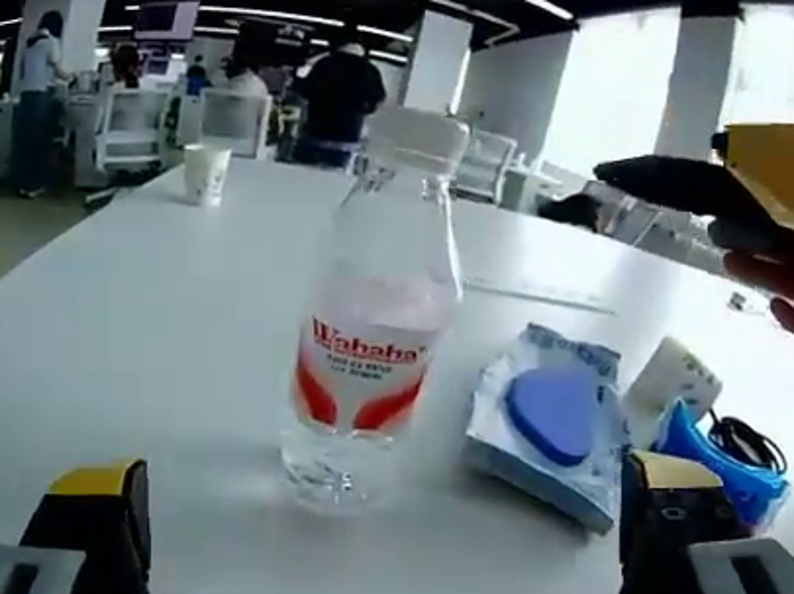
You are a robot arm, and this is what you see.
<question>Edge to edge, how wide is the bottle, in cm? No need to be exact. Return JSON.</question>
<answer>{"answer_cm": 4}</answer>
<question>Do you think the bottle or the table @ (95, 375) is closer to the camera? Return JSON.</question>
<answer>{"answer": "bottle"}</answer>
